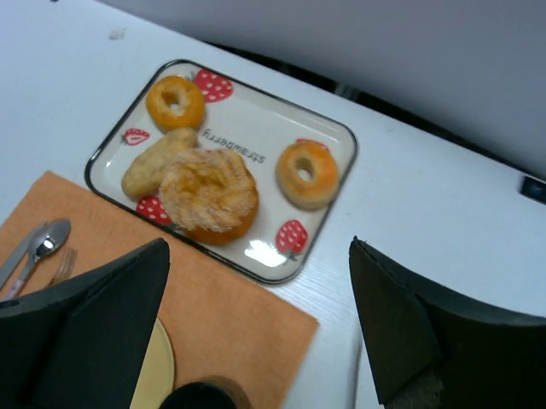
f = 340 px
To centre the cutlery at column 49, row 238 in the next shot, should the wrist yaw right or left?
left
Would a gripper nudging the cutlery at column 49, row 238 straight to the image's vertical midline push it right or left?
right
